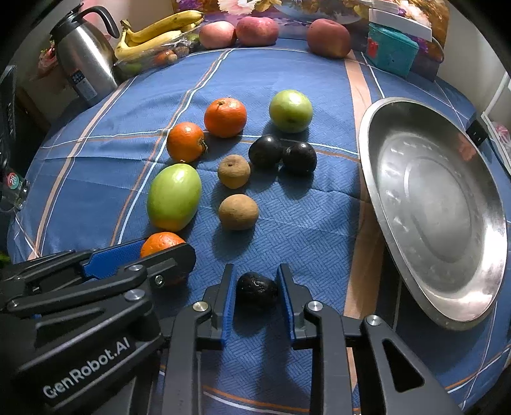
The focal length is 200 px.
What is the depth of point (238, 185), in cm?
14.0
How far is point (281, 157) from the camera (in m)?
0.143
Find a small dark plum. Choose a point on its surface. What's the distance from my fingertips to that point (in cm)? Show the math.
Where the fingertips would meet: at (256, 273), depth ≈ 12.9 cm
Small dark plum: at (256, 290), depth ≈ 10.4 cm
Forward = object depth - fingertip depth = 10.4 - 12.9 = -2.5 cm
Right of the fingertips ≈ 0.0 cm
Down from the fingertips ≈ 0.3 cm
Distance = √(forward² + right² + down²) = √((-2.5)² + 0.0² + 0.3²) = 2.5 cm
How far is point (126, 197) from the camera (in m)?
0.162
